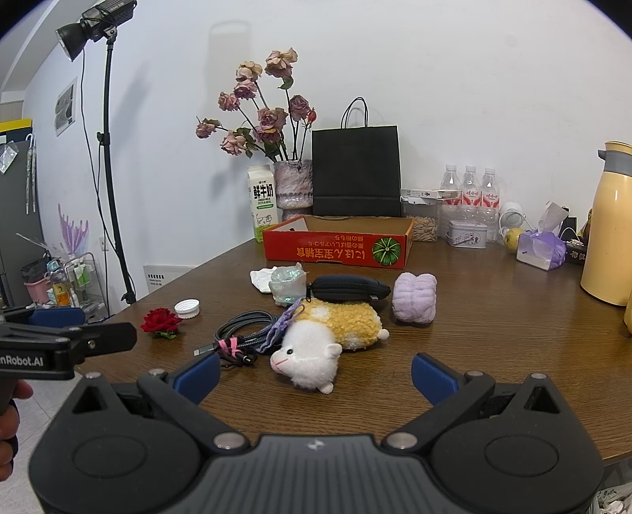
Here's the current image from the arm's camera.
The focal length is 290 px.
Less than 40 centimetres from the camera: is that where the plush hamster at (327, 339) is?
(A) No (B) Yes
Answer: (B) Yes
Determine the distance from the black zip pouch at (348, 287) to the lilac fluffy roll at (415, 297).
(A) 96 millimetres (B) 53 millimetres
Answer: (A) 96 millimetres
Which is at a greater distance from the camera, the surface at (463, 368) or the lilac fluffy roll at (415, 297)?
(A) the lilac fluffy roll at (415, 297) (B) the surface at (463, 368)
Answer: (A) the lilac fluffy roll at (415, 297)
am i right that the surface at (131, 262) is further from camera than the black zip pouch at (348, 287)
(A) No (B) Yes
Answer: (B) Yes
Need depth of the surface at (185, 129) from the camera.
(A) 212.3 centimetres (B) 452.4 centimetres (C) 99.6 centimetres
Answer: (C) 99.6 centimetres
